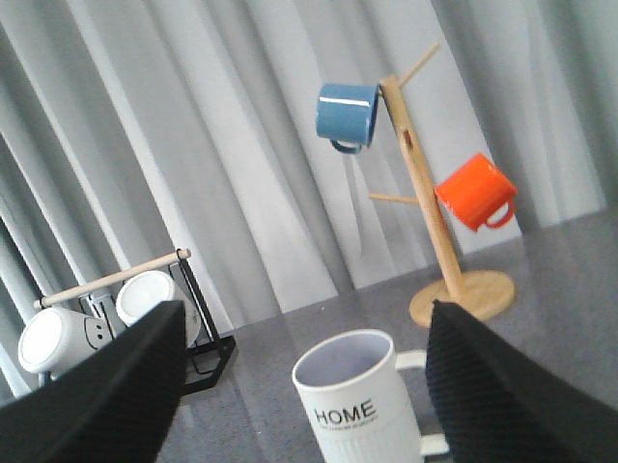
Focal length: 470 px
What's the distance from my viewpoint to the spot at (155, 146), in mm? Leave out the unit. 780
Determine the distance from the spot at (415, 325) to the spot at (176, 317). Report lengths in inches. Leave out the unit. 21.1
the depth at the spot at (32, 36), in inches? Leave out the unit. 29.8
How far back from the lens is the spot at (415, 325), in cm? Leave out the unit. 60.3
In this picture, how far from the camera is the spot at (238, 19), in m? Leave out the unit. 0.754
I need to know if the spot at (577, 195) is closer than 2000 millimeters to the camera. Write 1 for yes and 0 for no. 1
